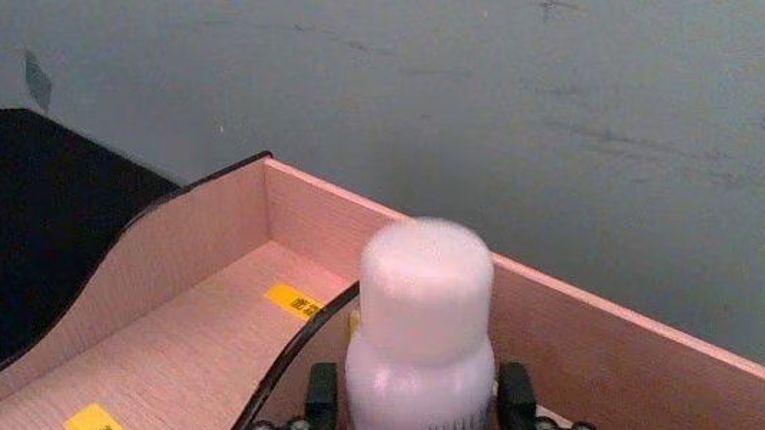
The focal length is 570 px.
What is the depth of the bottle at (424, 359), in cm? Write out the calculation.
Physical span ≈ 3.9 cm
Opposite edges: (345, 361), (493, 359)
Span in pixels = √((493 − 345)² + (361 − 359)²) = 148 px
Depth = focal length × physical span ÷ span in pixels = 570 × 3.9 ÷ 148 = 15.0 cm
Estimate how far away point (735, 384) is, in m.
0.191
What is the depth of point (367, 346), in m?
0.145
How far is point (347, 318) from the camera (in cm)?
22.4
